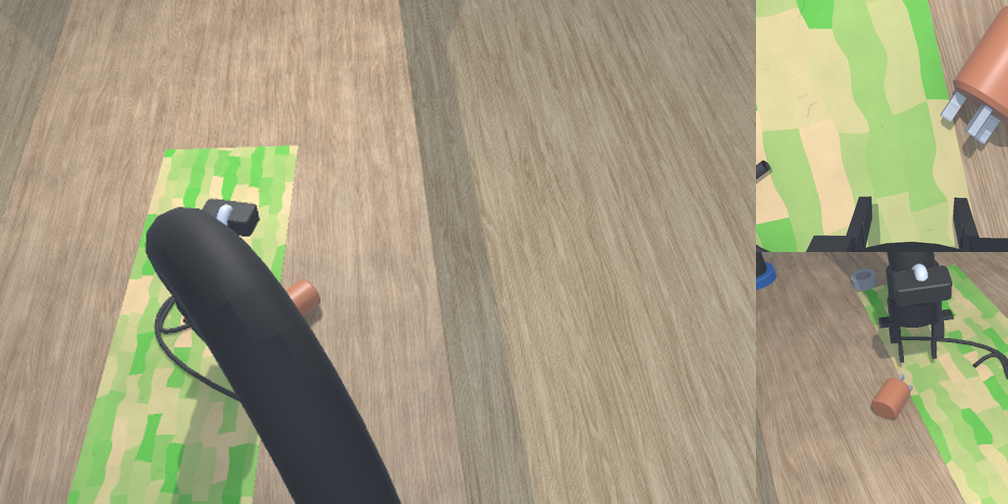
Operator: What's the depth of pixel [809, 129] in this frame? I need it in centimeters. Answer in JSON.
Robot: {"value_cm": 17.3}
Operator: Tell me how far into the scene pixel [877, 144] sits, measured from the camera. I need it in centimeters. Answer in JSON.
Robot: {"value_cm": 17.1}
Operator: Estimate the camera's range to pixel [783, 65]. I need it in centimeters. Answer in JSON.
Robot: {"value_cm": 17.0}
